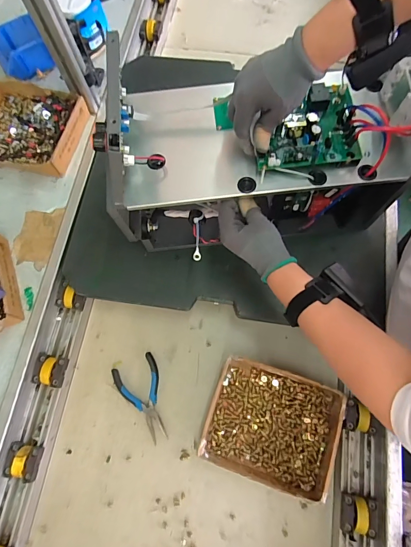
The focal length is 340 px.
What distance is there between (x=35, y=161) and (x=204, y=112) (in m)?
0.409

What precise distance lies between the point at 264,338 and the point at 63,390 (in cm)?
40.0

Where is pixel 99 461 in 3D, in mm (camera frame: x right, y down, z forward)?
(-193, 344, 638)

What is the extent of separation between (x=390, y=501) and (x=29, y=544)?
59.3 centimetres

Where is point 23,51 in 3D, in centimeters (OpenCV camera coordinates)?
(-40.9, -50.1, 76.5)

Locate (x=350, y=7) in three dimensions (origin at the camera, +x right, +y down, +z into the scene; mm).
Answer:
(144, -264, 334)

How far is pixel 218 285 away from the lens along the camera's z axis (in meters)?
0.638

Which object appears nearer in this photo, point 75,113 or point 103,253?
point 103,253

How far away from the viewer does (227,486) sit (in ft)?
1.983

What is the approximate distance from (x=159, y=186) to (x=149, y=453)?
0.477m

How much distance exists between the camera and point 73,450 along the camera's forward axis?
0.644 m

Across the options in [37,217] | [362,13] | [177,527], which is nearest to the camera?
[362,13]

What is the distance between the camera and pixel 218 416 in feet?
2.096

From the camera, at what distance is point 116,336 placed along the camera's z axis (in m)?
0.695

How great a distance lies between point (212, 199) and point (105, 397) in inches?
17.28

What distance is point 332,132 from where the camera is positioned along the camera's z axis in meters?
0.478

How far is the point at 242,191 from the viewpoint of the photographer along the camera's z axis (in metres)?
0.480

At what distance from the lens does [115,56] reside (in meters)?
0.408

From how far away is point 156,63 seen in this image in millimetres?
826

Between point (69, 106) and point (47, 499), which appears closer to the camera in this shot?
point (47, 499)

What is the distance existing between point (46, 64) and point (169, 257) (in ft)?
1.900

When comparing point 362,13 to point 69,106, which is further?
point 69,106

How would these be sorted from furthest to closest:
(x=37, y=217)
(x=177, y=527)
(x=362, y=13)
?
(x=37, y=217)
(x=177, y=527)
(x=362, y=13)
